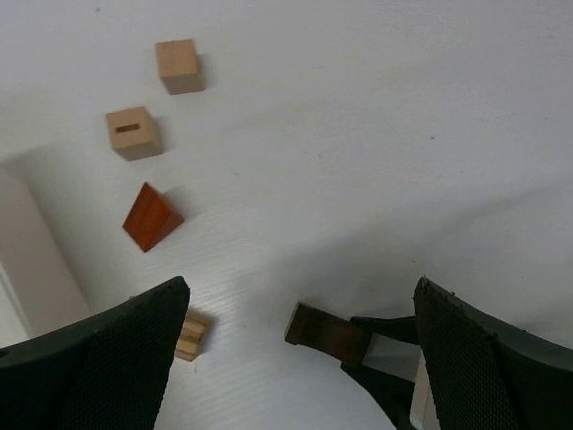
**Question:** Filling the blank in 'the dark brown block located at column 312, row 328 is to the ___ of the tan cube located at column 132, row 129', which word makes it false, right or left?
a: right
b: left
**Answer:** b

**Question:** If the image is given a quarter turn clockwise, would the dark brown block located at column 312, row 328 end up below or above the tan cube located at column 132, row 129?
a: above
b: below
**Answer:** b

